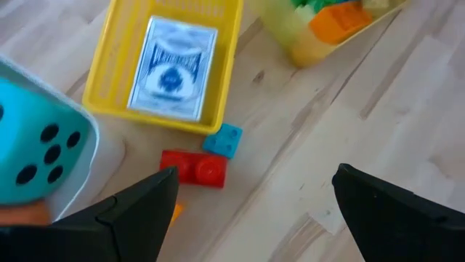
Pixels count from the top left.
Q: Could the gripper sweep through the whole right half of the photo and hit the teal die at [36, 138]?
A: no
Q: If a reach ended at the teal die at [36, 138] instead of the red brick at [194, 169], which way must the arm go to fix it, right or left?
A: right
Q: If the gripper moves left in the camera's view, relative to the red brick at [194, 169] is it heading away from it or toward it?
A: toward it
